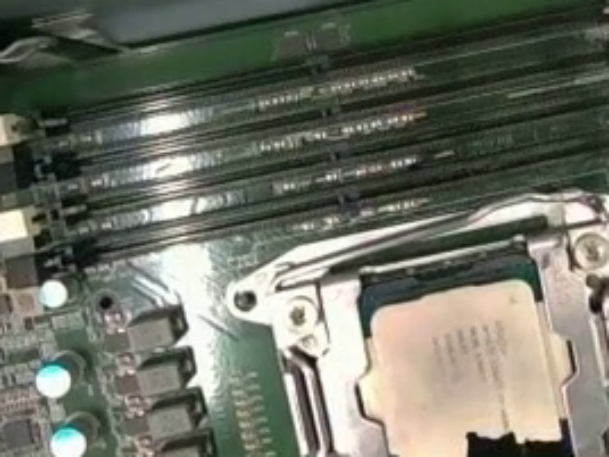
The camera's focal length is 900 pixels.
What is the distance between the camera and the cpu at pixel (466, 362) in centimetres?

21.2 cm

Check whether the distance from the camera to the surface at (351, 437) is below 40 cm. Reply YES or NO.

YES

Distance from camera to the surface at (498, 217): does it exceed 10 cm? Reply YES or NO.

YES

Is the surface at (10, 30) at less than 40 cm from the camera? Reply YES or NO.

YES

